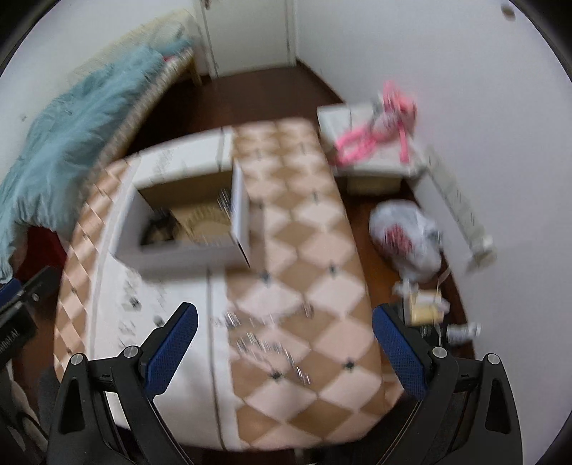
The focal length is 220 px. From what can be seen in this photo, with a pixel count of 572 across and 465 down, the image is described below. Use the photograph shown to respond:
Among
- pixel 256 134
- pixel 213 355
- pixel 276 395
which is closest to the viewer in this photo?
pixel 276 395

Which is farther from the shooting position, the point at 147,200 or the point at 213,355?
the point at 147,200

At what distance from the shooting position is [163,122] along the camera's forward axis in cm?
134.5

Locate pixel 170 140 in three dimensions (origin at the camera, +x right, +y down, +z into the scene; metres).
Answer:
(-0.750, -0.675, 1.193)

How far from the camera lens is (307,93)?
1.405 meters

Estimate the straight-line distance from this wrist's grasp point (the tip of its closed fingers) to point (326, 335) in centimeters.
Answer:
13.7

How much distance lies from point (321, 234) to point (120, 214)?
38.0cm

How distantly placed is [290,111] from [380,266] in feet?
3.707

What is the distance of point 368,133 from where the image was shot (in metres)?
0.736

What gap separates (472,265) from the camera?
50.6cm

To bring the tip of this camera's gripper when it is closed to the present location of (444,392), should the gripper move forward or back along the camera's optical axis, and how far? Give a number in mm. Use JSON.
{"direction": "back", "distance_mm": 86}

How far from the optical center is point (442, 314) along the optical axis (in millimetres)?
550

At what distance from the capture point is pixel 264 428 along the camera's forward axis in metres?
0.185

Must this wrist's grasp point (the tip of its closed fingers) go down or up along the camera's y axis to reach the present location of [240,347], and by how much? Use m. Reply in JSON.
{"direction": "down", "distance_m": 0.086}

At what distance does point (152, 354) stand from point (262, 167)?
1.153ft

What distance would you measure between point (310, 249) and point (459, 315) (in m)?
0.682

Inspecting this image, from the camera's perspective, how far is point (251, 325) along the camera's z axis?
0.247 m

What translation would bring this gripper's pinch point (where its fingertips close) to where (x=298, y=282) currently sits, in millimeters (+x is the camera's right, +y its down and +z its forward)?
(16, 12, 141)

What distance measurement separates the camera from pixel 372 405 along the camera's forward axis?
19.0 centimetres

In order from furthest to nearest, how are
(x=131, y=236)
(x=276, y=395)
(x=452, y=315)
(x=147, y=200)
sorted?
(x=452, y=315), (x=147, y=200), (x=131, y=236), (x=276, y=395)

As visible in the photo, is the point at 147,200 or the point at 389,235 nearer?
the point at 147,200

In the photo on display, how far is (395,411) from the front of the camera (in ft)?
0.670

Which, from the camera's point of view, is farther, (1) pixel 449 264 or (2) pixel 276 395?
(1) pixel 449 264

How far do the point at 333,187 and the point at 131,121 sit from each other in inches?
33.59

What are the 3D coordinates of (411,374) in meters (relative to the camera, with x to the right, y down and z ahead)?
(0.049, 0.051, 0.064)

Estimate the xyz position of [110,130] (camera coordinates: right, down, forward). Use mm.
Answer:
(-597, -388, 502)

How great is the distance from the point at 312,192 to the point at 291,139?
0.489ft
